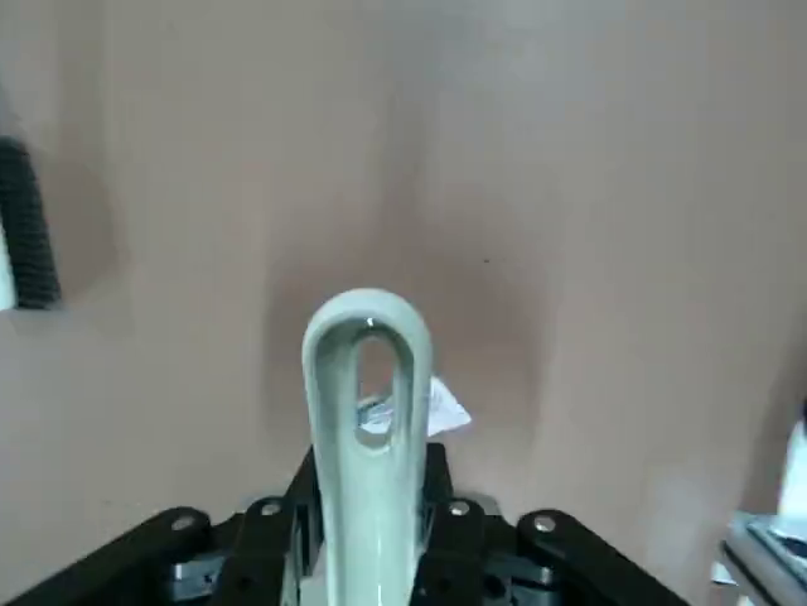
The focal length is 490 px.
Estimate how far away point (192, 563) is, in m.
0.10
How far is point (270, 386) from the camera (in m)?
0.46
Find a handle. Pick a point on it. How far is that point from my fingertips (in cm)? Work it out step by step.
Where the fingertips would meet: pixel (379, 469), depth ≈ 15.6 cm
Handle: pixel (371, 474), depth ≈ 15.0 cm
Ahead = object depth - fingertip depth = 15.0 - 15.6 = -0.6 cm
Right of the fingertips ≈ -0.2 cm
Down from the fingertips ≈ 0.0 cm
Total distance = √(ahead² + right² + down²) = √((-0.6)² + (-0.2)² + 0.0²) = 0.6 cm
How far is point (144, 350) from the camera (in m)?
0.46
